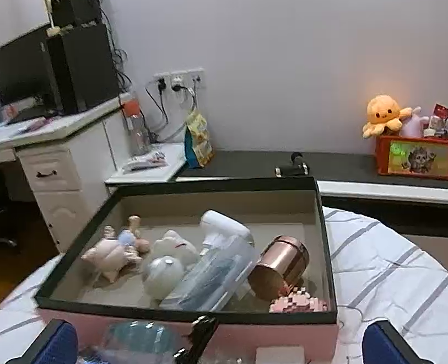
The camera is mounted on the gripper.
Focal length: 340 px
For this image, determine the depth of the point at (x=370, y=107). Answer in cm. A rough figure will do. 120 cm
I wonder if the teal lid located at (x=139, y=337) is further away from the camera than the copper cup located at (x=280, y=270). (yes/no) no
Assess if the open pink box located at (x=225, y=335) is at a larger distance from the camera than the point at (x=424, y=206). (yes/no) no
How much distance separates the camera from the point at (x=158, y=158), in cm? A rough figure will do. 140 cm
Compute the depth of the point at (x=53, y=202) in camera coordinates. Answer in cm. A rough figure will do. 131 cm
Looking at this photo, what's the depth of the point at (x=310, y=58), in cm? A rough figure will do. 131 cm
